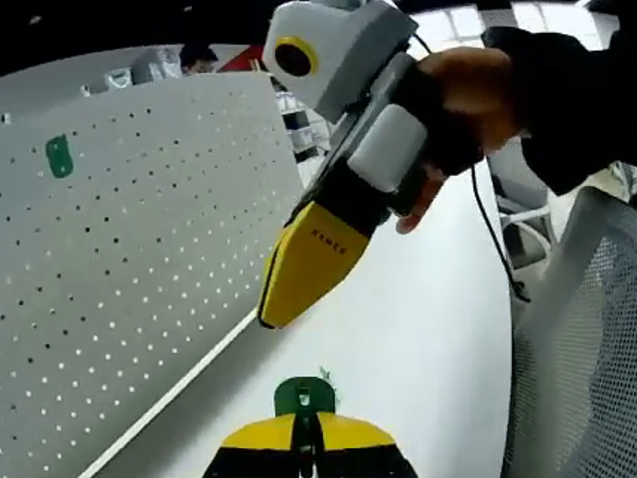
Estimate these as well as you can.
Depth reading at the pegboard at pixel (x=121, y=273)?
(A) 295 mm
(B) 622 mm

(A) 295 mm

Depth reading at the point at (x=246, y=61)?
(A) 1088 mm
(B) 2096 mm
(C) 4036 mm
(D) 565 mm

(C) 4036 mm

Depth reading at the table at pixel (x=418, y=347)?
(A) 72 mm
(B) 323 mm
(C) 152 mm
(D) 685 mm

(B) 323 mm

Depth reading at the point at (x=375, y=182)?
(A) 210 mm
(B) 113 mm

(B) 113 mm

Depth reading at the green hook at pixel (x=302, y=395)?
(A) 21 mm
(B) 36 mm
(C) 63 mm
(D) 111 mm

(D) 111 mm

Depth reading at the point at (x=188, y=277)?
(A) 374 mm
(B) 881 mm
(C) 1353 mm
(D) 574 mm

(A) 374 mm

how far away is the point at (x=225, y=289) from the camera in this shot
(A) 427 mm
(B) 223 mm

(A) 427 mm

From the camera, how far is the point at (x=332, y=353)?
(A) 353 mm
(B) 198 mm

(A) 353 mm

